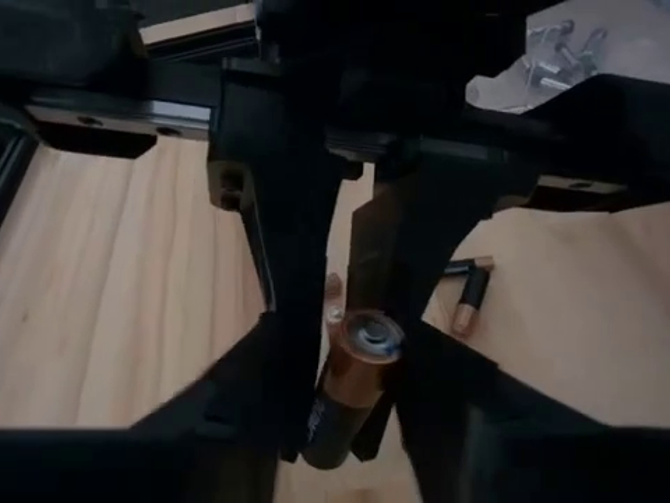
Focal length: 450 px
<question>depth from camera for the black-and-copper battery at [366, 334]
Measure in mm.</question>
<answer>96 mm.</answer>
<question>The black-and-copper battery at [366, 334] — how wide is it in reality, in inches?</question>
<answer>0.5 in.</answer>
